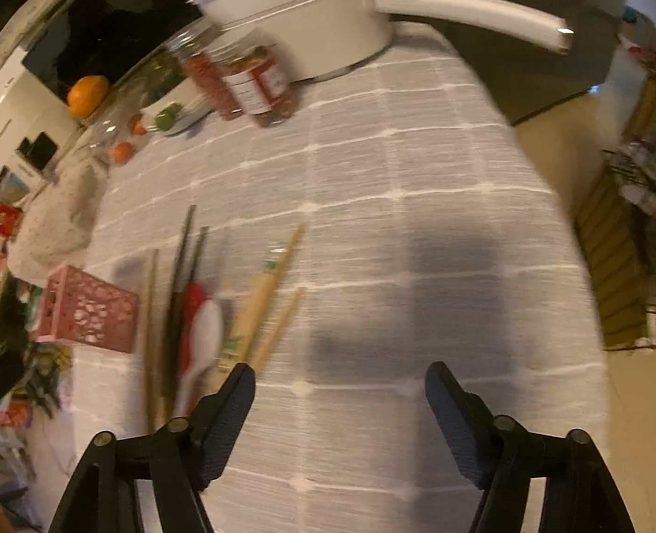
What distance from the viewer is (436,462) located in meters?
0.134

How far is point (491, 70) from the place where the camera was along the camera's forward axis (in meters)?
0.397

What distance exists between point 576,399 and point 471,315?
9.7cm

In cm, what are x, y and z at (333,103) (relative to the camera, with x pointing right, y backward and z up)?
(0.4, -28.0, 18.1)

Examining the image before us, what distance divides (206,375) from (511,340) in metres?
0.227

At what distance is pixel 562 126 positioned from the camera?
0.520 metres

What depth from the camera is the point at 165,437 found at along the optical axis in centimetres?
6.2

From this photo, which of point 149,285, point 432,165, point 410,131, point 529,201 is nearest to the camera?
point 529,201

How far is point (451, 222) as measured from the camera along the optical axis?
0.629 feet

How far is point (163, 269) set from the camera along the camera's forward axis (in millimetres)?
268

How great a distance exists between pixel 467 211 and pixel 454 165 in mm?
46

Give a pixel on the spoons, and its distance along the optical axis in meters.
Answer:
[205,333], 0.222 meters

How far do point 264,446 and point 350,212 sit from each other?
0.187 metres

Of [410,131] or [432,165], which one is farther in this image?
[410,131]

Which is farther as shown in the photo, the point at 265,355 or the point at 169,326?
the point at 169,326

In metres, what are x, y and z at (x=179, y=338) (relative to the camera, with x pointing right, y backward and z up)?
(-0.135, -0.229, -0.062)

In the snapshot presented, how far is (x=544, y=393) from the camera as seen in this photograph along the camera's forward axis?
0.417ft

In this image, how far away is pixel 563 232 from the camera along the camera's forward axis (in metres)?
0.161
